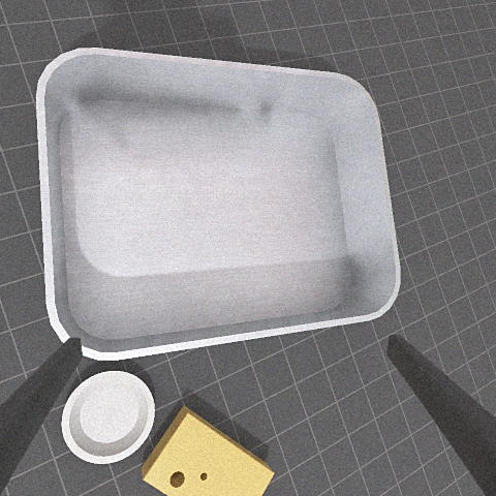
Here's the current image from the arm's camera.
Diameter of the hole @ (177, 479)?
1.0 cm
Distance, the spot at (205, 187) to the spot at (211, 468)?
20.5 cm
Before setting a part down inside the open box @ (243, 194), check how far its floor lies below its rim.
5.4 cm
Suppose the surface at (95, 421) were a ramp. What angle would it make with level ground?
0 degrees
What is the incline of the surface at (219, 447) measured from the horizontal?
0 degrees
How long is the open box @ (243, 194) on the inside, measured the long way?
23.0 cm
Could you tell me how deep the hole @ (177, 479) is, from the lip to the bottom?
1.3 cm
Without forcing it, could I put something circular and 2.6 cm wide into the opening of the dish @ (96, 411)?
yes
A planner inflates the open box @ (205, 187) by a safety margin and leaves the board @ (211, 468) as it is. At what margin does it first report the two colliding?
5.1 cm
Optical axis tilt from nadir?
22 degrees
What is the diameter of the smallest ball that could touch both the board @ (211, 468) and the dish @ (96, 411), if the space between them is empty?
1.2 cm
